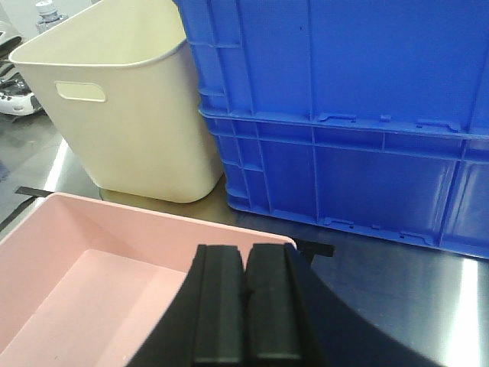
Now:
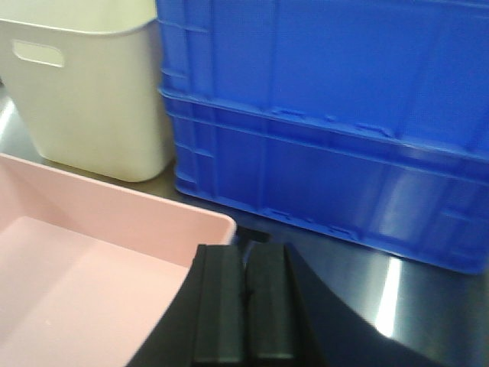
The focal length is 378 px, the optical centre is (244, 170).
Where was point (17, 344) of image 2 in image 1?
out of view
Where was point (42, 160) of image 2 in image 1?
[99, 191]
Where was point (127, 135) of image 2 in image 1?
[175, 159]
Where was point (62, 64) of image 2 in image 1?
[103, 98]
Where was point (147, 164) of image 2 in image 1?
[198, 183]
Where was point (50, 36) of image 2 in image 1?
[89, 74]
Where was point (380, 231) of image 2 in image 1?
[459, 233]
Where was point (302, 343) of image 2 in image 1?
on the gripper
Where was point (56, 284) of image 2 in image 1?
[124, 316]
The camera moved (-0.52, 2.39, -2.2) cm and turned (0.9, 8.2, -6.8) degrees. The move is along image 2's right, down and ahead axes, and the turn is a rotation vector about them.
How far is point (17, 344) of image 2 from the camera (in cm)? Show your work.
In image 1: out of view, so can't triangulate
Depth by eye ≈ 37.4 cm
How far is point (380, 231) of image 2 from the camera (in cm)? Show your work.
In image 1: (459, 233)
Lens distortion: small
Corrected for the turn = (459, 233) rotated by (-0.9, -8.2, 6.8) degrees = (385, 255)
Disparity in y = 255 − 231 = 24 px
Pixels from centre = 255 − 170 = 85 px
Depth = (focal length × move down − pixels from centre × move ahead) ÷ disparity = (378 × 2.39 − 85 × (-2.2)) ÷ 24 = (903.42 − (-187)) ÷ 24 = 1090.42 ÷ 24 = 45.4 cm
